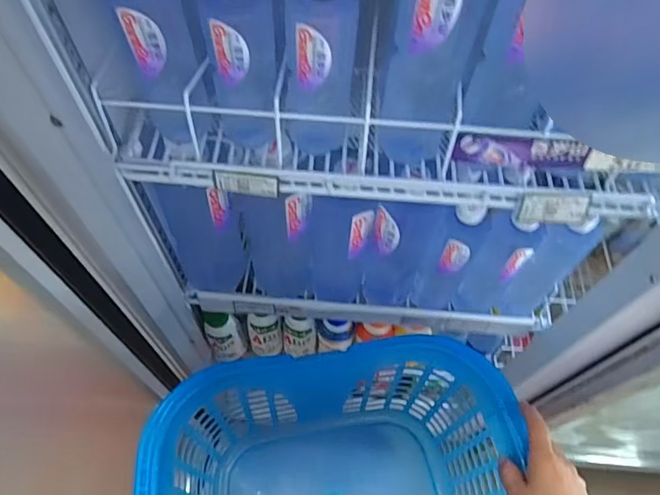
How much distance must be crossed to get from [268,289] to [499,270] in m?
0.329

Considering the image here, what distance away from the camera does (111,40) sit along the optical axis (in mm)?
456

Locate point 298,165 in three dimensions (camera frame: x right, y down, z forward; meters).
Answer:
(-0.032, -0.081, 0.501)

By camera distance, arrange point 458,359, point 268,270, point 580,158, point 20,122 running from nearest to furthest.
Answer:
point 20,122 < point 580,158 < point 458,359 < point 268,270

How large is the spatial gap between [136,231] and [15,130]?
206 mm

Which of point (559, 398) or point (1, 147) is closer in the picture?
point (1, 147)

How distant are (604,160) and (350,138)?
237 mm

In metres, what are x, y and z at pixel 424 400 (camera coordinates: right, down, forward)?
(0.140, 0.230, 0.710)

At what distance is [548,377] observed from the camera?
28.08 inches

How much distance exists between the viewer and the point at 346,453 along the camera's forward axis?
0.776 metres

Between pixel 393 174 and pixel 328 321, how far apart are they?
391 millimetres

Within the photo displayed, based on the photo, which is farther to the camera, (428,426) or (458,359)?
(428,426)

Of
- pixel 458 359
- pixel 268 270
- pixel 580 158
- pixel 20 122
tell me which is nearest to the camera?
pixel 20 122

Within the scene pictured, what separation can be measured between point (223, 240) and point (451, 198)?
372 mm

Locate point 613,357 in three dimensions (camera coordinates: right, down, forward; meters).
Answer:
(0.349, 0.138, 0.594)

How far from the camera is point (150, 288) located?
2.035 feet

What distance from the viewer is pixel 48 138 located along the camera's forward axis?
38.7cm

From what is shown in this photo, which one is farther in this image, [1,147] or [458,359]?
[458,359]

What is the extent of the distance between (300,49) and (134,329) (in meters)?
0.378

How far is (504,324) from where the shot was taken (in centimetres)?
71.7

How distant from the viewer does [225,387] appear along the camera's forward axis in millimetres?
566

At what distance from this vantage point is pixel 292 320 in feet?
2.739

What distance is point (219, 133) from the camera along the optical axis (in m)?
0.504
